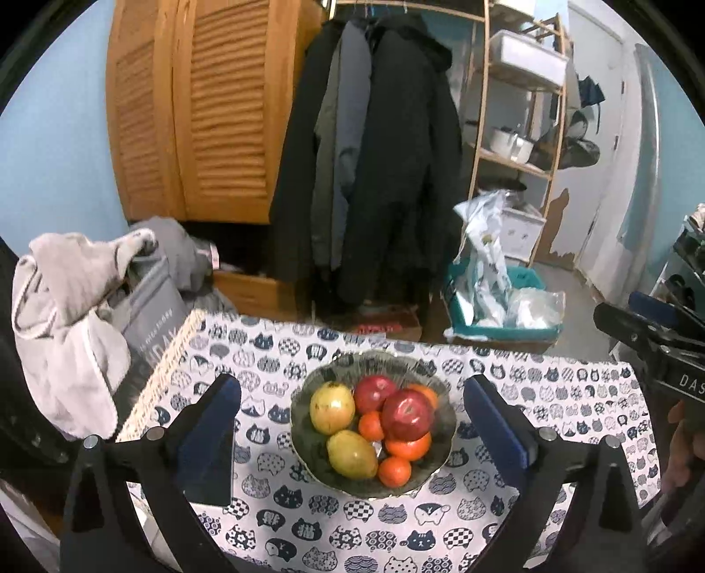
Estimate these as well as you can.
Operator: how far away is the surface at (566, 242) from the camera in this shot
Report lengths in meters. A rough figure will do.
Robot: The camera is 1.46 meters from the surface at (566, 242).
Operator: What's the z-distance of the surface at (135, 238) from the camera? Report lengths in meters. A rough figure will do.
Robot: It's roughly 0.52 meters from the lens.
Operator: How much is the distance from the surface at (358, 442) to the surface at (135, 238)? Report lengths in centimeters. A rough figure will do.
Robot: Around 69 centimeters, point to point.
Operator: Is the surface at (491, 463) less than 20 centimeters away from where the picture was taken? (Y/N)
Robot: N.
